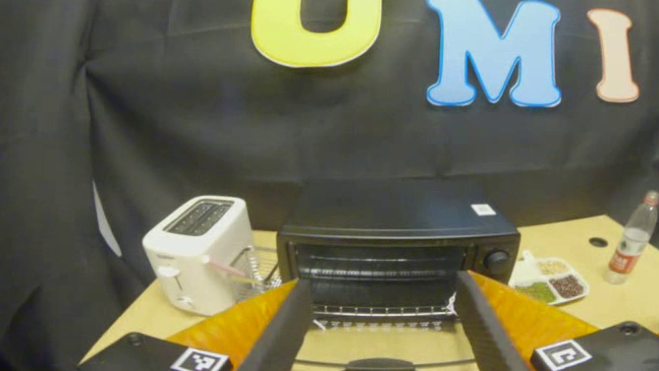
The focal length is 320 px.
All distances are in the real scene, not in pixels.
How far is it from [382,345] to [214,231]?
1.123 ft

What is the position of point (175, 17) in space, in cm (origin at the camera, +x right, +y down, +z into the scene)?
(-42.7, -46.9, 63.8)

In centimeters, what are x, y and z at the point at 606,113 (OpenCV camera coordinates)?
(75.6, -19.5, 59.0)

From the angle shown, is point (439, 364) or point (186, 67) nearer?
point (439, 364)

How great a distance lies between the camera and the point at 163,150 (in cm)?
77.6

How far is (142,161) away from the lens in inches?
30.90

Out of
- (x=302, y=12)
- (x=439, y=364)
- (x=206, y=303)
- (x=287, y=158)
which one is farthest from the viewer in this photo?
(x=287, y=158)

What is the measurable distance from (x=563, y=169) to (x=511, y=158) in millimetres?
179

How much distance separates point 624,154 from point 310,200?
0.913 meters

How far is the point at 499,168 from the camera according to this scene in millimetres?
701

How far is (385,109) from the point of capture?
0.681m

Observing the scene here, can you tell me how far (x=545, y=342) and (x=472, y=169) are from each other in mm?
705

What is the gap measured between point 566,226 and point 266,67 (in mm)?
935

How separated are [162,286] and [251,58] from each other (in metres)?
0.584

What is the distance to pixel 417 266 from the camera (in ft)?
1.702

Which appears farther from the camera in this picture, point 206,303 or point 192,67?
point 192,67

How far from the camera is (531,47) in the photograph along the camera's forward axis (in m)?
0.565

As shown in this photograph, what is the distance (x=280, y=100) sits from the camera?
0.702 meters

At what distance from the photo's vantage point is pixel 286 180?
78.1cm

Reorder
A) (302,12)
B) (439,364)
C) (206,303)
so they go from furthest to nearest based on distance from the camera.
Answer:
(302,12) → (206,303) → (439,364)

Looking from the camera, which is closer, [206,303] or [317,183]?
[206,303]

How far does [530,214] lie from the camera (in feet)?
2.433

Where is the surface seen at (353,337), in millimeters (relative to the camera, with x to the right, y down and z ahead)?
(28, 283, 459)
